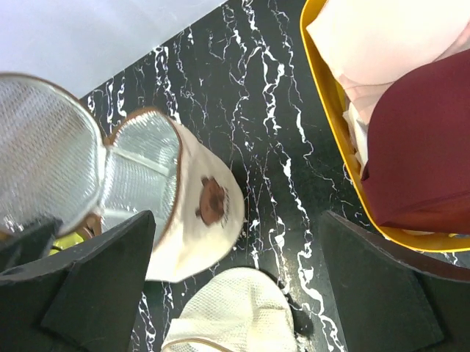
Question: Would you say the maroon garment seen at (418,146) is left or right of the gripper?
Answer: Right

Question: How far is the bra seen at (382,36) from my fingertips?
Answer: 24.9 cm

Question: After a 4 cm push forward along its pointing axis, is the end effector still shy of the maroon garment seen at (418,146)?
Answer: Yes

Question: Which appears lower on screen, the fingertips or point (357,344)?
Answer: Point (357,344)

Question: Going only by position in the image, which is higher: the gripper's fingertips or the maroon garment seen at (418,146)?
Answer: The maroon garment seen at (418,146)

